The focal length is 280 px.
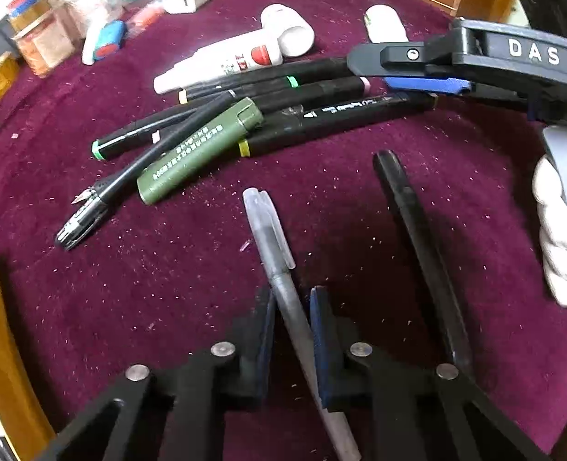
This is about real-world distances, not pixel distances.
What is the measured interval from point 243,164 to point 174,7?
284 millimetres

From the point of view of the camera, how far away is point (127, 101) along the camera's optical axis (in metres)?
0.194

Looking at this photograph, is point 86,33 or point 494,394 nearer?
point 494,394

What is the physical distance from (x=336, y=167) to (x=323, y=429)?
0.138m

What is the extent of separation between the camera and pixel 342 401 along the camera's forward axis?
0.205ft

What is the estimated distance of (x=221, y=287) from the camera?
0.134 m

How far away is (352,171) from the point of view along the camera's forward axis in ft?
0.515

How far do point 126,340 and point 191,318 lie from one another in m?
0.040

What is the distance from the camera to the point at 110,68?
22.1 cm

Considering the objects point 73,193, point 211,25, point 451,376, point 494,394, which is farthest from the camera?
point 211,25

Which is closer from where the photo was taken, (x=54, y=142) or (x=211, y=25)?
(x=54, y=142)

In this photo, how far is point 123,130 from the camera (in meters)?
0.162

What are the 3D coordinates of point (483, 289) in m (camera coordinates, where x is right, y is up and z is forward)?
(0.110, -0.033, 0.126)

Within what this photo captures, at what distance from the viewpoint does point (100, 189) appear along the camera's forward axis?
14.2 centimetres

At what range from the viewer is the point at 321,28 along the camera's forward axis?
0.740ft

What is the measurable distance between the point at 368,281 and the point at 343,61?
0.160 m

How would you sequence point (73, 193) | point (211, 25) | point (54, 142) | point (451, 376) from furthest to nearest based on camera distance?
point (211, 25), point (54, 142), point (73, 193), point (451, 376)

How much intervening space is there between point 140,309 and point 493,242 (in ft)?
0.663

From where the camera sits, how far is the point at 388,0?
0.234 meters

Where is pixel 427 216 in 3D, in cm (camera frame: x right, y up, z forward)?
(8.0, 0.7, 14.4)

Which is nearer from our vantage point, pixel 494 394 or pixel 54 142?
pixel 494 394

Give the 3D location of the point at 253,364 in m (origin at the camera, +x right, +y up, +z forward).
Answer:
(-0.009, -0.038, 0.074)

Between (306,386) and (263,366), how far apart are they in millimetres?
53
